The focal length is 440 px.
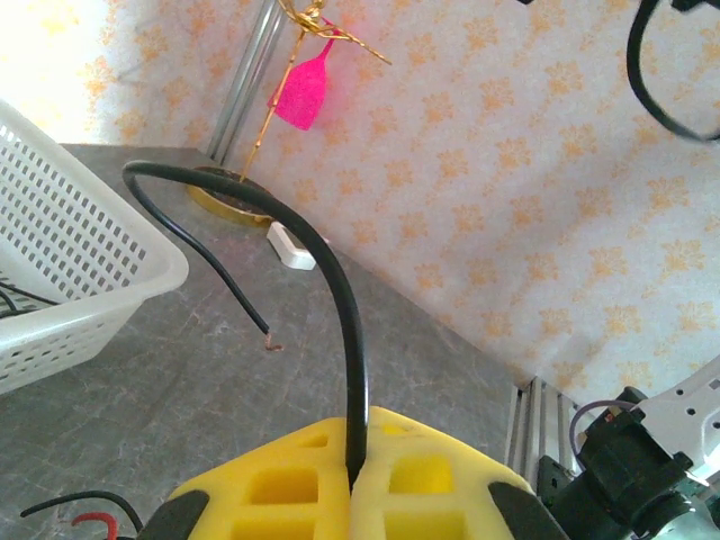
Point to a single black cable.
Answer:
[338, 293]

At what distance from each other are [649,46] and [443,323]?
19.90 inches

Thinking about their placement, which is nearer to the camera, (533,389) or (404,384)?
(404,384)

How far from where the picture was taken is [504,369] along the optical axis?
0.703 m

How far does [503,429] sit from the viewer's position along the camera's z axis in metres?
0.562

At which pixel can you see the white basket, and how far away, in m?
[79, 264], 0.361 m

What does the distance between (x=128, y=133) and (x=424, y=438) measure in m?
0.761

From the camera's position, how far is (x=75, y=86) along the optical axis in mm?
582

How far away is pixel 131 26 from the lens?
0.596 m

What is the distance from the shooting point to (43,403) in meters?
0.301

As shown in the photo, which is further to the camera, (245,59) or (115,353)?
(245,59)

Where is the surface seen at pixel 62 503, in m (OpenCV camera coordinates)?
(-0.172, 0.137, 0.259)

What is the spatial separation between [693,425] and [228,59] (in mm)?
823

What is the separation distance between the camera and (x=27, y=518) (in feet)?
0.806

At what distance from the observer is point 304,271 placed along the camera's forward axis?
2.116 ft

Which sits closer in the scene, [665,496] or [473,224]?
[665,496]

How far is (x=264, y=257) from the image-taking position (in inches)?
24.58

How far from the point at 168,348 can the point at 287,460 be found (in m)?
0.364

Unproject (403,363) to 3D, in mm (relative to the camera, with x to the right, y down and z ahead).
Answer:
(63, 120, 574)
